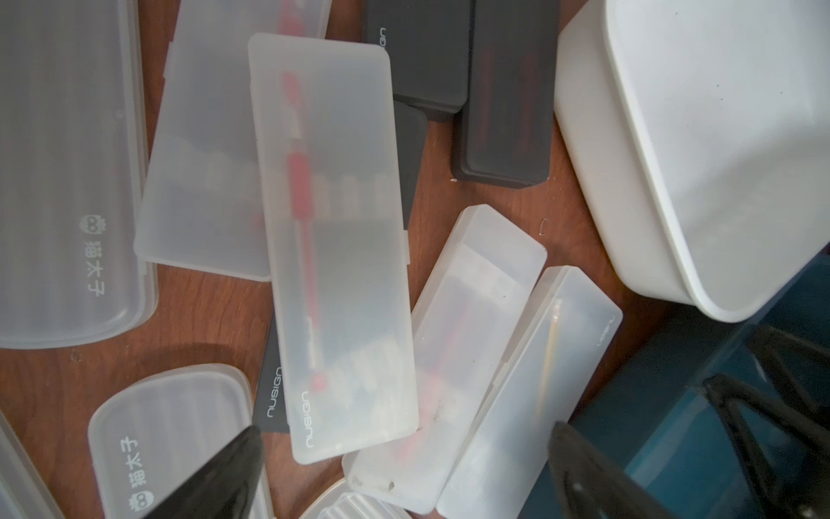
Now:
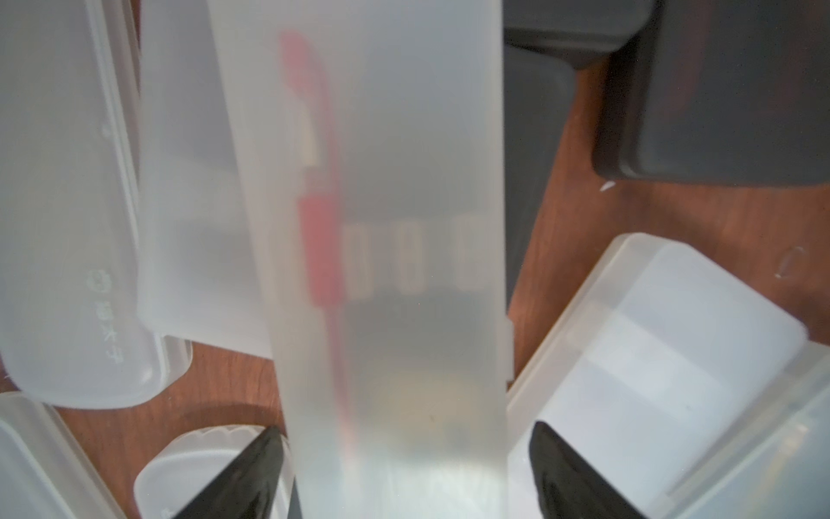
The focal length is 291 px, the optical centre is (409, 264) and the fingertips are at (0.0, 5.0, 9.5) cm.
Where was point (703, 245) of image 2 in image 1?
[503, 213]
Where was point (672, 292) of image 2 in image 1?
[488, 232]
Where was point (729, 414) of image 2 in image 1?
[523, 300]
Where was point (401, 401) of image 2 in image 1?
[347, 278]
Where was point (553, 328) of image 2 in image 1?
[433, 264]
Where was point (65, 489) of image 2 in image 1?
out of view
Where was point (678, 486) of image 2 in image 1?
[507, 353]
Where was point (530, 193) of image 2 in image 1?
[412, 179]
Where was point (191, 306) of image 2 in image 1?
[180, 242]
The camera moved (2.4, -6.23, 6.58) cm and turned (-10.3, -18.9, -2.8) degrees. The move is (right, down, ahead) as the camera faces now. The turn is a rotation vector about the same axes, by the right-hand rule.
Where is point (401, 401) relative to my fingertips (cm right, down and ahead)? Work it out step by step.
Match in image 1: (347, 278)
Lens distortion: small
With the camera's turn undone = (347, 278) rotated by (10.3, 18.9, 2.8) degrees = (445, 225)
Parallax in y = 225 - 401 = -176 px
Pixels from centre = 225 - 264 = -39 px
Depth = (focal length * move down - pixels from centre * move ahead) / parallax = (291 * (-6.23) - (-39) * 6.58) / (-176) = (-1812.93 - (-256.62)) / (-176) = -1556.31 / (-176) = 8.8 cm
Right of the camera ~ -0.2 cm
Down from the camera ~ 3.9 cm
Offset = (right, down, depth) - fingertips = (-0.2, 3.9, 8.8) - (0.0, 5.0, 9.5) = (-0.2, -1.1, -0.7) cm
If I closed now, would that point be between the fingertips? maybe
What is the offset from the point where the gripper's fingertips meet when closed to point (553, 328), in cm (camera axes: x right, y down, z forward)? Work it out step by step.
Match in image 1: (433, 264)
Lens distortion: small
With the camera's turn undone = (433, 264) rotated by (10.3, 18.9, 2.8) degrees = (539, 212)
Parallax in y = 212 - 328 = -116 px
Pixels from centre = 212 - 264 = -52 px
Depth = (focal length * move down - pixels from centre * move ahead) / parallax = (291 * (-6.23) - (-52) * 6.58) / (-116) = (-1812.93 - (-342.16)) / (-116) = -1470.77 / (-116) = 12.7 cm
Right of the camera ~ 6.3 cm
Down from the camera ~ 2.6 cm
Offset = (right, down, depth) - fingertips = (6.3, 2.6, 12.7) - (0.0, 5.0, 9.5) = (6.3, -2.4, 3.2) cm
If I closed now, would that point be between the fingertips? no
